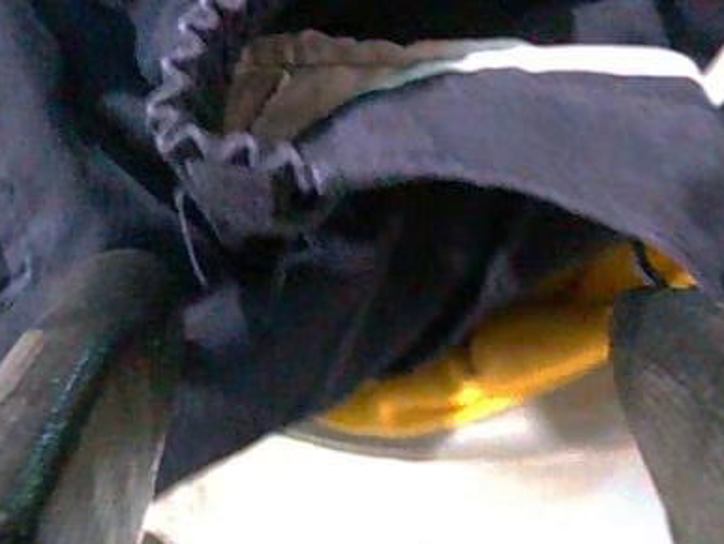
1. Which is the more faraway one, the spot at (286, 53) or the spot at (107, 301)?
spot at (286, 53)
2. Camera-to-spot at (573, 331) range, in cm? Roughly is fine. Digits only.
13
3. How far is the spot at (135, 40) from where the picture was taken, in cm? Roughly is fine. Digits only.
12
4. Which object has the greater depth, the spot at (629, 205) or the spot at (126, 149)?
spot at (126, 149)
